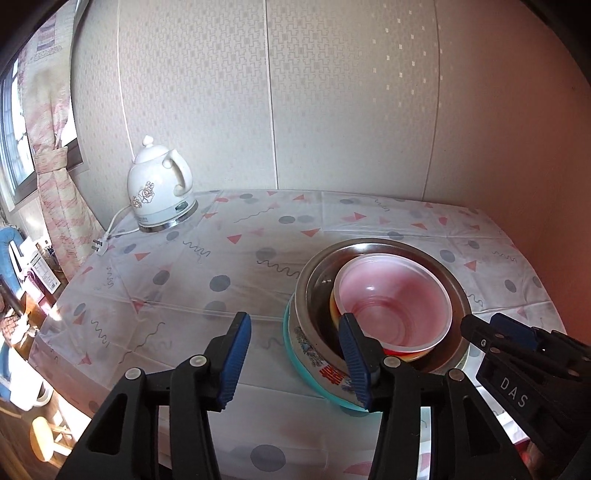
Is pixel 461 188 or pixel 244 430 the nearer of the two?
pixel 244 430

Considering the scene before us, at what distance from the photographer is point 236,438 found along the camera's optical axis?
0.495 ft

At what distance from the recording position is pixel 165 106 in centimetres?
39.0

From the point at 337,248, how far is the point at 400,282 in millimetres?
78

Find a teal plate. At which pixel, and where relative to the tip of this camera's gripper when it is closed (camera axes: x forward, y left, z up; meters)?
[292,355], offset (0.062, 0.001, -0.053)

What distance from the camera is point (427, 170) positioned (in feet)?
1.59

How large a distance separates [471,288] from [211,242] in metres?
0.44

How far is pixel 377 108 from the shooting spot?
0.40m

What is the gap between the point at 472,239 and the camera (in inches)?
14.26

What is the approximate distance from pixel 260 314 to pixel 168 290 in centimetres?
14.7

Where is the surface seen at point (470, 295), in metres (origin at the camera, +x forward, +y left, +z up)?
(0.261, -0.264, -0.056)

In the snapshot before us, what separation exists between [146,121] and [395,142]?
0.62 meters

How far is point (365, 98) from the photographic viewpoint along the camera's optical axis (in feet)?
1.27

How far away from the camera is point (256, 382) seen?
19.8cm

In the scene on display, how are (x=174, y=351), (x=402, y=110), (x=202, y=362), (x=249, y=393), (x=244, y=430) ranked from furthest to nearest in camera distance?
(x=402, y=110)
(x=174, y=351)
(x=249, y=393)
(x=244, y=430)
(x=202, y=362)

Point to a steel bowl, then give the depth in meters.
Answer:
(317, 274), 0.219 meters

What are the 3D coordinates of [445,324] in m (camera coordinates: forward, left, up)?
(0.160, -0.131, -0.057)

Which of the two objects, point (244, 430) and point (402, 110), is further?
point (402, 110)

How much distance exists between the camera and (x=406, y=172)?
495 mm
